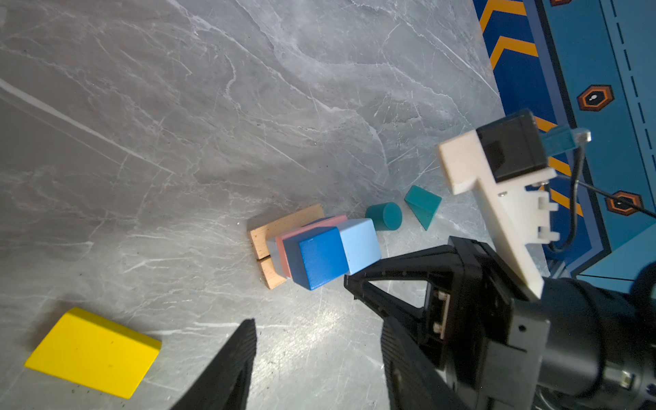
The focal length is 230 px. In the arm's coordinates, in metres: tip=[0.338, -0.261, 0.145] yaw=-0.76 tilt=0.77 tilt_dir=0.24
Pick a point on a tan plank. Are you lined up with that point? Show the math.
Tan plank: pixel (274, 279)
Where the gripper would land if lowered straight down: (250, 283)
Gap right in the image ≈ 0.018 m
Gap up in the image ≈ 0.004 m
Image right, in the arm's axes = (cos(yaw), sin(yaw)) = (cos(-0.76), sin(-0.76)) = (0.725, -0.689)
Image up, in the arm's axes = (-sin(yaw), cos(yaw)) = (0.689, 0.725)
Move = gap right × image right + gap up × image up = 0.018 × (0.725, -0.689) + 0.004 × (0.689, 0.725) = (0.016, -0.010) m
New position = tip + move = (0.338, -0.261) + (0.016, -0.010) = (0.354, -0.271) m
Distance to move = √(0.016² + (-0.010)²) = 0.019 m
Lined up (within 0.02 m)? 0.019 < 0.02, so yes
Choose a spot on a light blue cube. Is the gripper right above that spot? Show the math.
Light blue cube: pixel (358, 238)
Where the gripper would land if lowered straight down: (250, 283)
Gap right in the image ≈ 0.053 m
Gap up in the image ≈ 0.036 m
Image right, in the arm's axes = (cos(yaw), sin(yaw)) = (cos(-0.76), sin(-0.76)) = (0.725, -0.689)
Image up, in the arm's axes = (-sin(yaw), cos(yaw)) = (0.689, 0.725)
Move = gap right × image right + gap up × image up = 0.053 × (0.725, -0.689) + 0.036 × (0.689, 0.725) = (0.063, -0.010) m
New position = tip + move = (0.338, -0.261) + (0.063, -0.010) = (0.401, -0.271) m
Distance to move = √(0.063² + (-0.010)²) = 0.064 m
Lined up (within 0.02 m)? 0.064 ≥ 0.02, so no
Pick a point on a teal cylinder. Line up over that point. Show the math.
Teal cylinder: pixel (386, 215)
Where the gripper would land if lowered straight down: (250, 283)
Gap right in the image ≈ 0.137 m
Gap up in the image ≈ 0.060 m
Image right, in the arm's axes = (cos(yaw), sin(yaw)) = (cos(-0.76), sin(-0.76)) = (0.725, -0.689)
Image up, in the arm's axes = (-sin(yaw), cos(yaw)) = (0.689, 0.725)
Move = gap right × image right + gap up × image up = 0.137 × (0.725, -0.689) + 0.060 × (0.689, 0.725) = (0.141, -0.051) m
New position = tip + move = (0.338, -0.261) + (0.141, -0.051) = (0.479, -0.312) m
Distance to move = √(0.141² + (-0.051)²) = 0.150 m
Lined up to begin with (within 0.02 m)? 0.150 ≥ 0.02, so no
